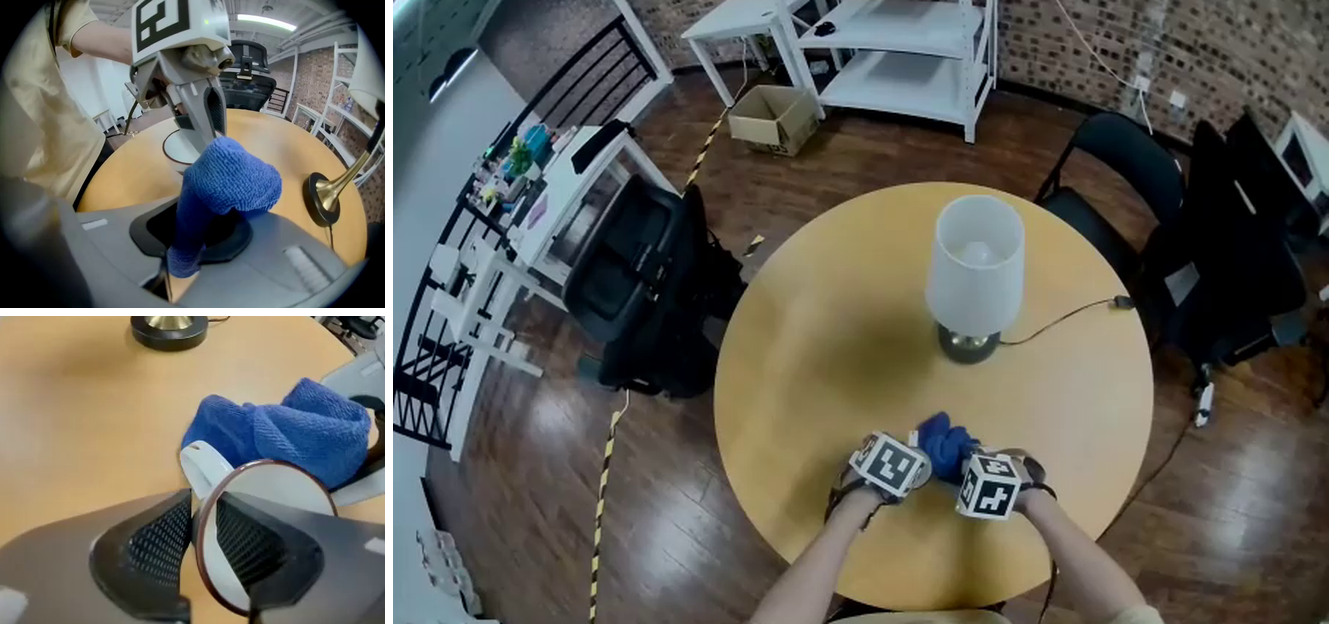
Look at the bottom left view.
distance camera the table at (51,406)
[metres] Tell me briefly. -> From the lens, the table at (51,406) is about 0.178 m away.
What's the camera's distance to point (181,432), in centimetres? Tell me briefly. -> The z-distance from the camera to point (181,432) is 18.8 cm.
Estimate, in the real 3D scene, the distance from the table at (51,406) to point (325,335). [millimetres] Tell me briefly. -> A straight line from the table at (51,406) to point (325,335) would be 596 mm long.
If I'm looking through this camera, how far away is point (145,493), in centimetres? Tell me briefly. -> Point (145,493) has a depth from the camera of 17.2 cm.
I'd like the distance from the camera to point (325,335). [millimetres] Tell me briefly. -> The estimated depth of point (325,335) from the camera is 279 mm.
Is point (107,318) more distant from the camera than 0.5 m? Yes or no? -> no
